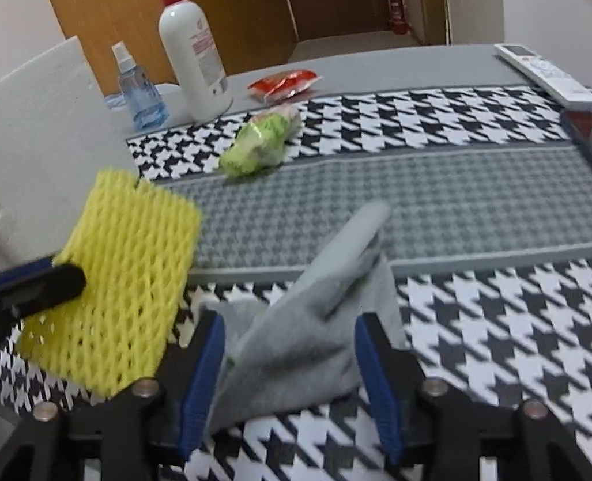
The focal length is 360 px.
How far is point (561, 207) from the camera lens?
0.18 m

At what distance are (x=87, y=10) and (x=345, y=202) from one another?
5.389ft

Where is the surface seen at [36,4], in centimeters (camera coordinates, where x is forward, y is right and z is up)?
(98.9, -116.5, 105.1)

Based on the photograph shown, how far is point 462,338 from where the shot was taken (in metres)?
0.15

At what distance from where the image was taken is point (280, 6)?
283.6 cm

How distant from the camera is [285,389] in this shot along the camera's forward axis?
14.0 centimetres

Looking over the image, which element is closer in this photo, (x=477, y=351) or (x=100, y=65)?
(x=477, y=351)

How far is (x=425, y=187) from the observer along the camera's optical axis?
225mm

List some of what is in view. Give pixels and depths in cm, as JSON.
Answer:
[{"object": "houndstooth table cloth", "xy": [548, 333], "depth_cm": 13.3}, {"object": "grey cloth", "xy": [312, 344], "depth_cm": 14.1}]

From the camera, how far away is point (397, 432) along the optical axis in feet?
0.22

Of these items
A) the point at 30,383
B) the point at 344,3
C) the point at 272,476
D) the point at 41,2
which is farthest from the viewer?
the point at 344,3

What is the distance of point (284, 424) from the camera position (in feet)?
0.46

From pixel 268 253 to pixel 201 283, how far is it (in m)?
0.04

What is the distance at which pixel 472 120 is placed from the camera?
27.1cm

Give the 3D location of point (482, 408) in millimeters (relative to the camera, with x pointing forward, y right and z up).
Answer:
(71, 46, -41)

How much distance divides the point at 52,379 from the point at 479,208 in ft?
0.97

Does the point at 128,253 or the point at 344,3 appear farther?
the point at 344,3

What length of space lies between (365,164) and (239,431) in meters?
0.20
